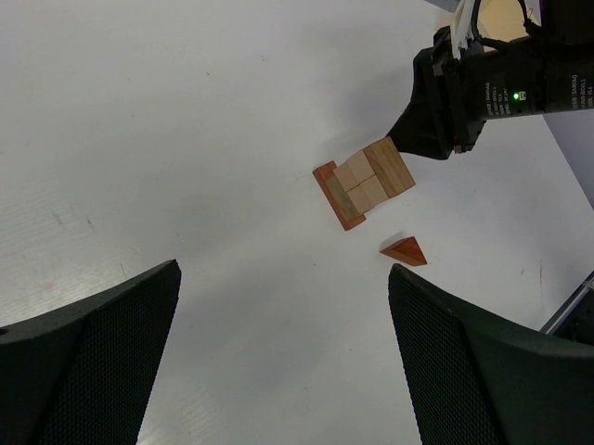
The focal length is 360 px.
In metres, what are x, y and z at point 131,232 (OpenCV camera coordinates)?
(-0.170, 0.008, 0.375)

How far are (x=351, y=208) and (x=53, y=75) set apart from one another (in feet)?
1.17

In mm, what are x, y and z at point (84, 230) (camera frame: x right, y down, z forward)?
(-209, 5, 358)

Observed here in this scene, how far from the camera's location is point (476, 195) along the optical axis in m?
0.59

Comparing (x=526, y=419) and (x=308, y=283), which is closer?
(x=526, y=419)

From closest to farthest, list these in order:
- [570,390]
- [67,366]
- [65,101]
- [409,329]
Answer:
[570,390] < [67,366] < [409,329] < [65,101]

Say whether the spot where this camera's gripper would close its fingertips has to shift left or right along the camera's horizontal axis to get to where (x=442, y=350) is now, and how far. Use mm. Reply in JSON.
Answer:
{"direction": "right", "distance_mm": 43}

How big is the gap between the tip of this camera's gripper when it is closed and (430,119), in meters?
0.26

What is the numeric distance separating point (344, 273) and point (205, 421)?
22.9cm

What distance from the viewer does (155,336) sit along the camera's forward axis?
12.6 cm

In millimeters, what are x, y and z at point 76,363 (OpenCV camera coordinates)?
(-50, 32, 82)

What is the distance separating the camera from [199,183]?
414 mm

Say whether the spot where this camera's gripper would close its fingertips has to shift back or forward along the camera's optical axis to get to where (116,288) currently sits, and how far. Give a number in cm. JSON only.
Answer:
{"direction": "back", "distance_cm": 4.1}

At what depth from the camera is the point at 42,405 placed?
0.07 meters

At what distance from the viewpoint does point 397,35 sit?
0.60 meters

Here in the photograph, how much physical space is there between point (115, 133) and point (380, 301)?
37.4 centimetres

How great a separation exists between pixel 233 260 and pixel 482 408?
0.36m

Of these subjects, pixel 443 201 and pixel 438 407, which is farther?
pixel 443 201

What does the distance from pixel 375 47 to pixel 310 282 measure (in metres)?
0.39

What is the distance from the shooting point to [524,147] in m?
0.67

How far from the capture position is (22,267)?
33.1cm

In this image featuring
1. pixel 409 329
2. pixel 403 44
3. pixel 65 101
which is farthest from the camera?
pixel 403 44

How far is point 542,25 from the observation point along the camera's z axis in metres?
0.25

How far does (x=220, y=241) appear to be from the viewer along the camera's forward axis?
1.343ft

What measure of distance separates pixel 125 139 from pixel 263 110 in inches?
6.70

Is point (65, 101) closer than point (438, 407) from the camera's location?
No

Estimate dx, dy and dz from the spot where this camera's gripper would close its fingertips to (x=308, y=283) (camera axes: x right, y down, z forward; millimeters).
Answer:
(22, 53, 291)
